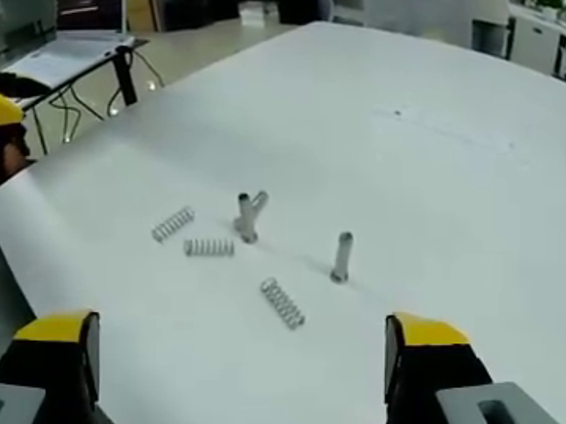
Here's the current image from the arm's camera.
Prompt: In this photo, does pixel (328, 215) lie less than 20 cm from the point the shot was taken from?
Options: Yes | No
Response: No

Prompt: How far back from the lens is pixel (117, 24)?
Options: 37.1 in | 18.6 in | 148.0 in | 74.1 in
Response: 18.6 in

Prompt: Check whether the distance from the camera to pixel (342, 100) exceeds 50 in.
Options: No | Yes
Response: No

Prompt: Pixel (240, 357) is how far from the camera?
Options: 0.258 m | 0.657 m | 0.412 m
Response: 0.258 m

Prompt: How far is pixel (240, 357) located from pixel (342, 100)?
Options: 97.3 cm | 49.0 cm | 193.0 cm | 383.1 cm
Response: 49.0 cm

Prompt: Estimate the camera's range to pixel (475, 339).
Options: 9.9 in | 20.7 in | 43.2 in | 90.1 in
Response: 9.9 in

